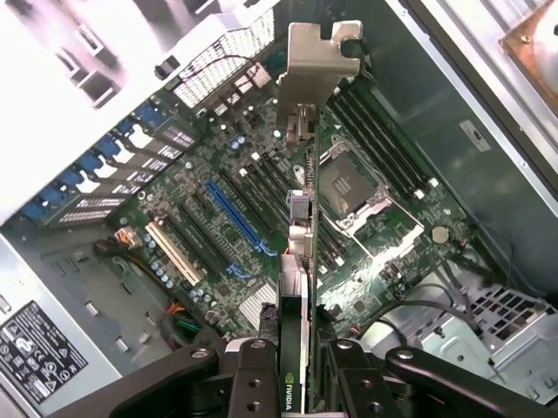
If you measured straight from the processor socket at (349, 187) to point (429, 72) with a ruler, what would you get? Measure in centimeters. No need to be exact.
Approximately 15 centimetres.

Distance of the processor socket at (349, 187) from the lens? Measure in centimeters. No need to be exact.
Approximately 39 centimetres.

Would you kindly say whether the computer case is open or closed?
The case is open, with its insides exposed.

If I'm looking through this camera, how far away is the motherboard at (261, 218)? Measure in centimeters. No need to be exact.
Approximately 39 centimetres.

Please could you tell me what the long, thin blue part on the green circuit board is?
It is an expansion slot for plugging in a card.

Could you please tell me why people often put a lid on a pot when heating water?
A lid traps heat and steam, so the water boils sooner and uses less energy.

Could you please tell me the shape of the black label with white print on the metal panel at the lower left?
The label is rectangular.

